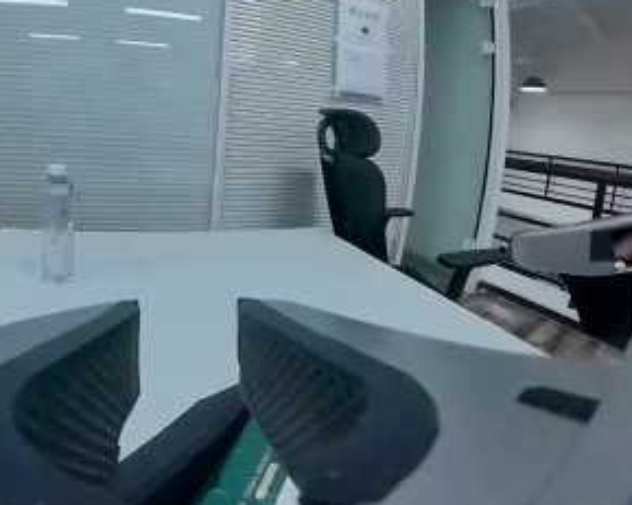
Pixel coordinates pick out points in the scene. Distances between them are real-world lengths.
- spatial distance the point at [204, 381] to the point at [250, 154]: 98.2 cm.
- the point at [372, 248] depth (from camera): 111.0 cm.
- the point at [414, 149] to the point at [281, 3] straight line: 101.1 cm.
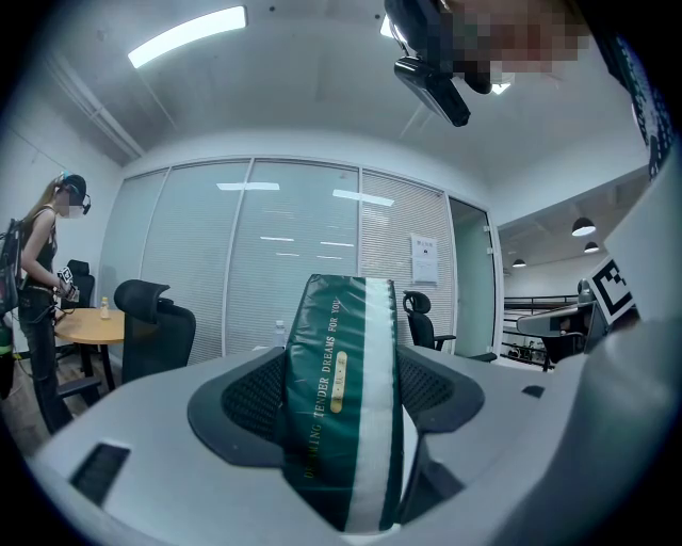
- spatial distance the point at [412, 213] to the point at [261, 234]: 145.8 cm.
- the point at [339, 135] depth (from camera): 150.2 cm.
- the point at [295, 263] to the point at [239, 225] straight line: 60.8 cm.
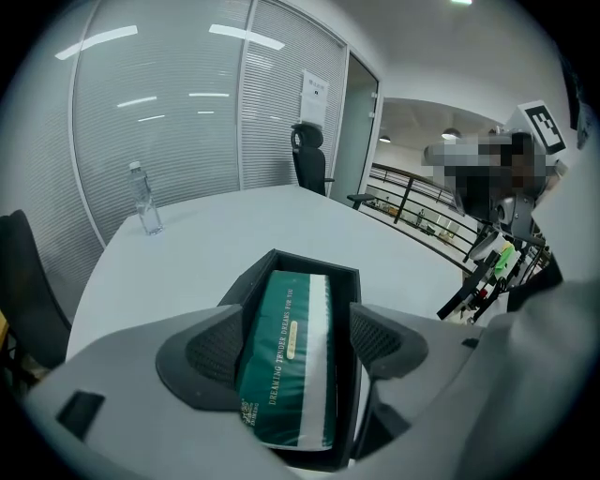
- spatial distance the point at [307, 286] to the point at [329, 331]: 5.4 cm.
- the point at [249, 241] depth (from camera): 36.4 cm.
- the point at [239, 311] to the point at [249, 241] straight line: 30.4 cm.
